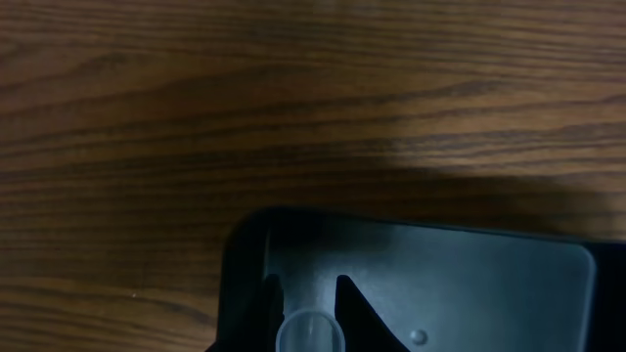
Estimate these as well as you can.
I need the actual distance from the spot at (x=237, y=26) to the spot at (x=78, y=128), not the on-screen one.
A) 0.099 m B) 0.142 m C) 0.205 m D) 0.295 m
A) 0.099 m
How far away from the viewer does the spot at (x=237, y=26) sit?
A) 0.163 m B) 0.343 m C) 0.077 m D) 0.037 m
A) 0.163 m
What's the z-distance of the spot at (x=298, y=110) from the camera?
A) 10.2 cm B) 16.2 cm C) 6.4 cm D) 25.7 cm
B) 16.2 cm
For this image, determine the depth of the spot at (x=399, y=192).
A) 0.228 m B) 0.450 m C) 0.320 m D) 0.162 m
D) 0.162 m
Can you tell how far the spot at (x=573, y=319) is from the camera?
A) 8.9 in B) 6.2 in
B) 6.2 in
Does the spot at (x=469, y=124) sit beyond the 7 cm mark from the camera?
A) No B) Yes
B) Yes
